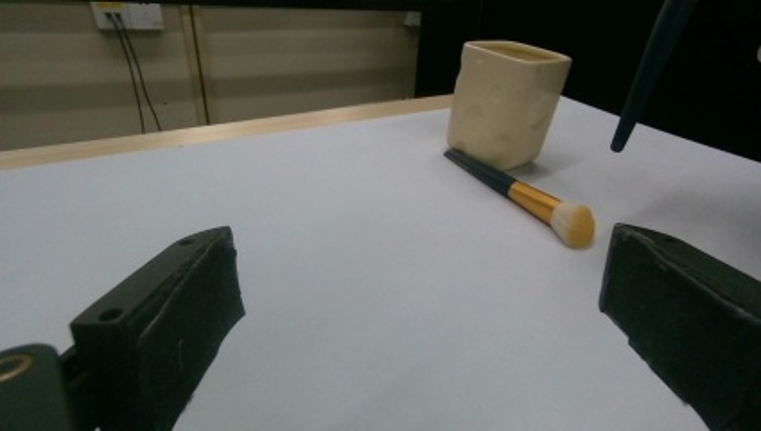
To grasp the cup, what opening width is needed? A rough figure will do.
About 0.10m
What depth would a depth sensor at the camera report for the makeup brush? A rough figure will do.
About 0.29m
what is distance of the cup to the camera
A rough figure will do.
About 0.33m
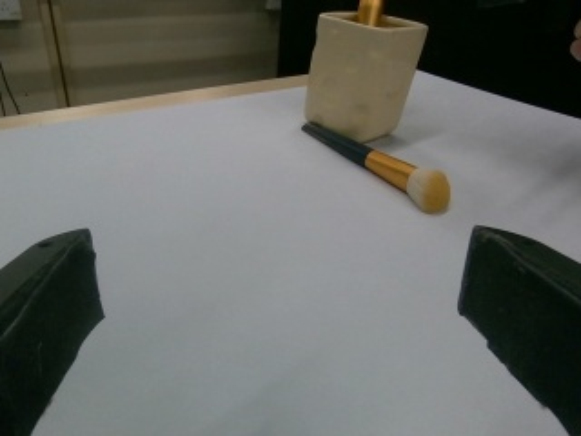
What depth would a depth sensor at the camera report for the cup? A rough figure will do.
About 0.34m
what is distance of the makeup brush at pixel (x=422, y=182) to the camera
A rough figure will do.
About 0.30m
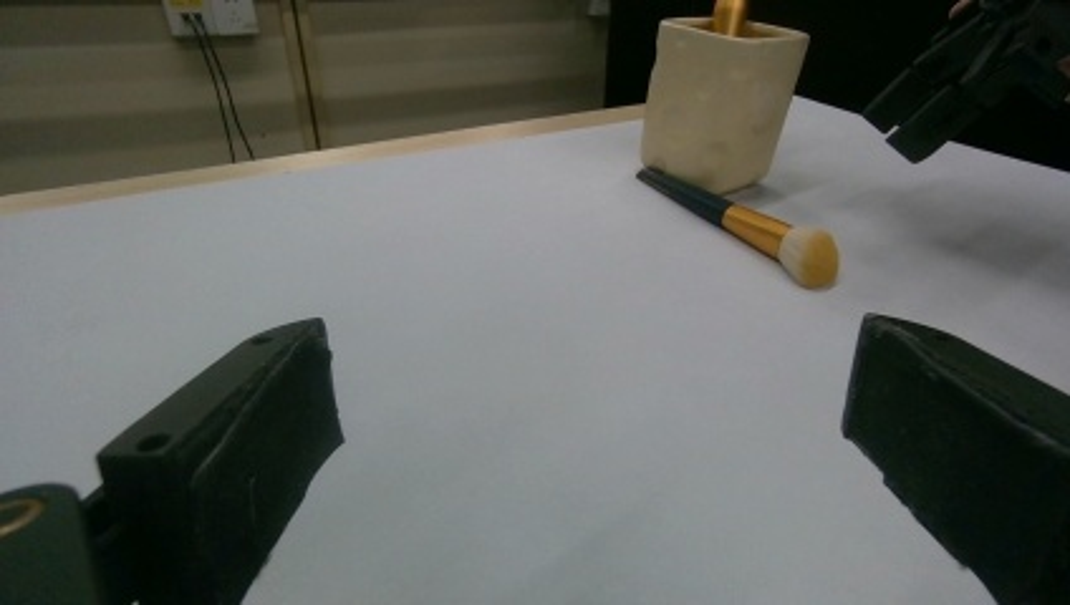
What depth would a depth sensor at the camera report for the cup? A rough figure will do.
About 0.35m
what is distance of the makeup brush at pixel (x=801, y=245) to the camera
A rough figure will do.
About 0.30m
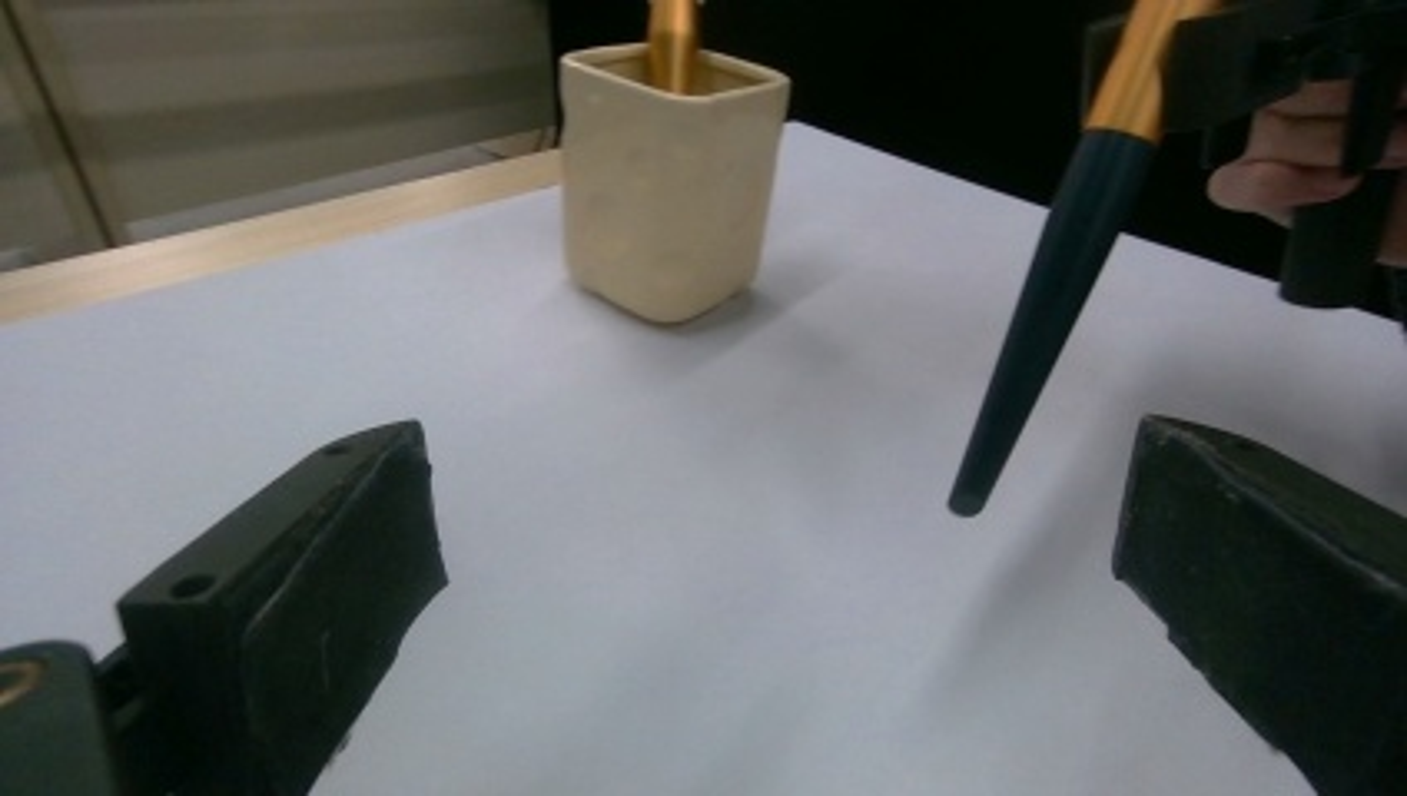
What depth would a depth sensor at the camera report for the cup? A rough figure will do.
About 0.29m
